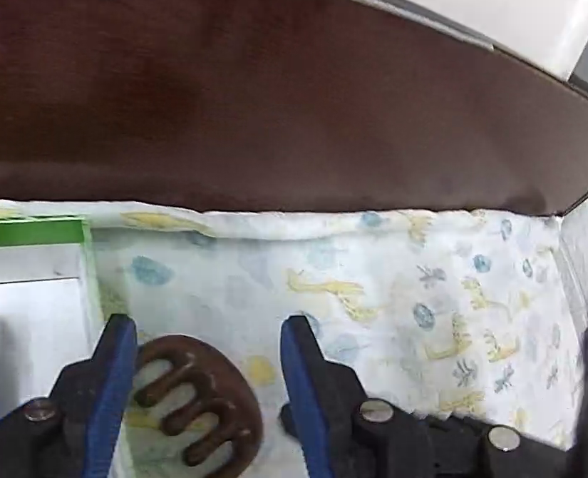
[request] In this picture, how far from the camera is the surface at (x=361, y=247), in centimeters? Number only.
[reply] 33.0
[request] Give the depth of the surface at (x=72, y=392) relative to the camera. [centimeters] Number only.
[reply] 8.1
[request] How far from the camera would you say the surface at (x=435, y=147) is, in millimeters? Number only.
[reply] 261
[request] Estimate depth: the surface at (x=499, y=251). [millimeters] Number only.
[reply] 396
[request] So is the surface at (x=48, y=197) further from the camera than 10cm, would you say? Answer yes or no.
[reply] yes
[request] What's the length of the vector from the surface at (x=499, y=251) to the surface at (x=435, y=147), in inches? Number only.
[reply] 7.4
